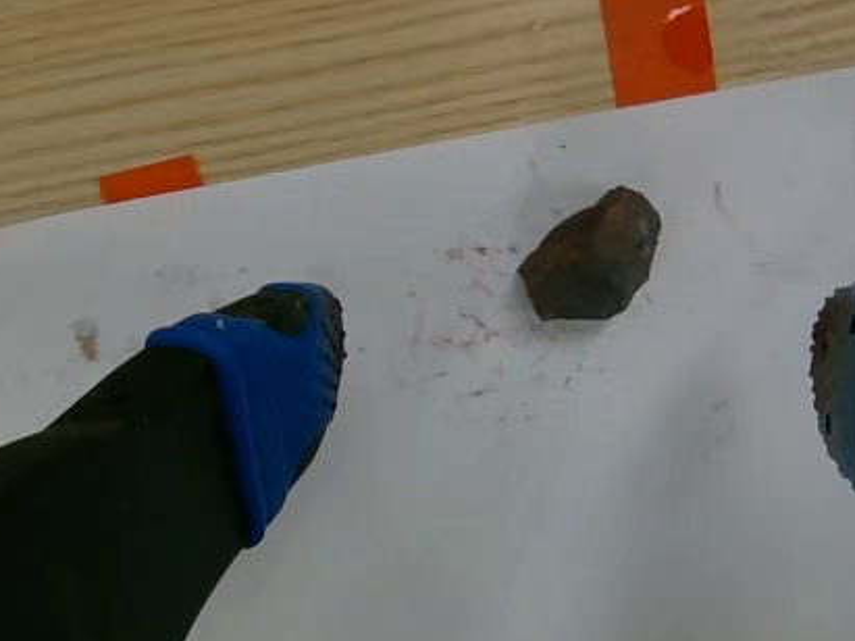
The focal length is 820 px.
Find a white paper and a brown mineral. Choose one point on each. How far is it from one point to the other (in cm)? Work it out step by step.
White paper: pixel (666, 590), depth ≈ 17.6 cm
Brown mineral: pixel (591, 252), depth ≈ 14.5 cm
Difference across the image ≈ 7.3 cm
Depth difference = 17.6 - 14.5 = 3.1 cm
Distance = √(difference across the image² + depth difference²) = √(7.3² + 3.1²) = 7.9 cm
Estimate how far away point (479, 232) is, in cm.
16.1
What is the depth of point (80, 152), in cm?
15.7
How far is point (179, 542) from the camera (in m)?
0.090
